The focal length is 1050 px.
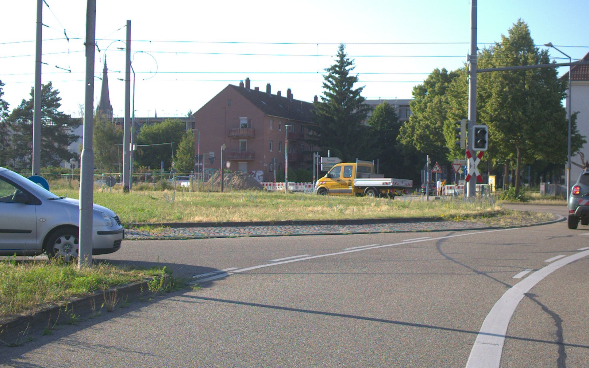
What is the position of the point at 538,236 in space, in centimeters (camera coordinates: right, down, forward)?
(583, 133, 2493)

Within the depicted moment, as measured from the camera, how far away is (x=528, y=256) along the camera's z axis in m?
19.2

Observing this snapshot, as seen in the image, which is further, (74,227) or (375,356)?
(74,227)

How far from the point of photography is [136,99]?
172 feet

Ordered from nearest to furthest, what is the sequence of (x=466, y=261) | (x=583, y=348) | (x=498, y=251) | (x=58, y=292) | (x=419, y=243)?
(x=583, y=348) < (x=58, y=292) < (x=466, y=261) < (x=498, y=251) < (x=419, y=243)

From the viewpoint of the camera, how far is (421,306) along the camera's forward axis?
11.9 metres

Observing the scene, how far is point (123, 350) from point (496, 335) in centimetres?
369

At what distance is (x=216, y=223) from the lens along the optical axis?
2328cm

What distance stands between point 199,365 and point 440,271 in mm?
8526

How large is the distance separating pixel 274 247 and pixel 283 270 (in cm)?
416

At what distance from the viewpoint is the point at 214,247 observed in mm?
18831

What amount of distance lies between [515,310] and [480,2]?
30130mm

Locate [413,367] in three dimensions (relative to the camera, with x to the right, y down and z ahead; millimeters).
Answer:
(948, 1459, 8241)

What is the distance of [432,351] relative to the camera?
8.98 meters

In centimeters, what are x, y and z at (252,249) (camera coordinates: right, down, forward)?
(-70, 122, 1853)

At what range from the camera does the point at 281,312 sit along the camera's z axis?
11.1 meters

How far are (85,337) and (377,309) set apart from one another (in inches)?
146

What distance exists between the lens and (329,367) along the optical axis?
8040mm

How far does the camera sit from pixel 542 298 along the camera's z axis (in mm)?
13217

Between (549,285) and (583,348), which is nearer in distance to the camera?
(583,348)

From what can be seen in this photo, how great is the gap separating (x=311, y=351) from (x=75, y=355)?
6.27 ft

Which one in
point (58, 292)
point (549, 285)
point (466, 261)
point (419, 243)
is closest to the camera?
point (58, 292)

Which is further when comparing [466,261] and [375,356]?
[466,261]
